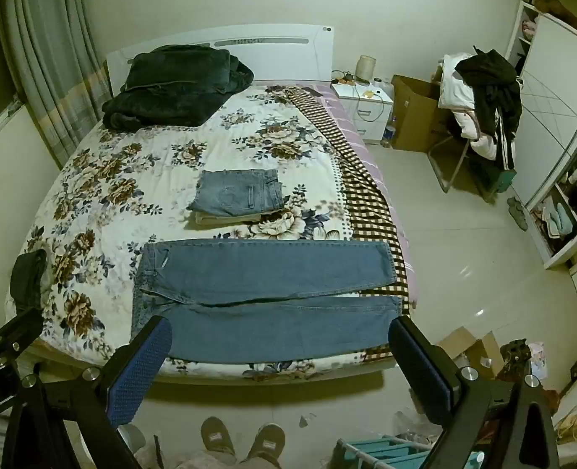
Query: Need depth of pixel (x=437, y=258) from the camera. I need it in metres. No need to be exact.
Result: Depth: 1.52 metres.
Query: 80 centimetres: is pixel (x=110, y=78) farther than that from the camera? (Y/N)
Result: Y
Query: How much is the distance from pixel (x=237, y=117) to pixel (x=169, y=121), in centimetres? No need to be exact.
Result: Around 41 centimetres, point to point.
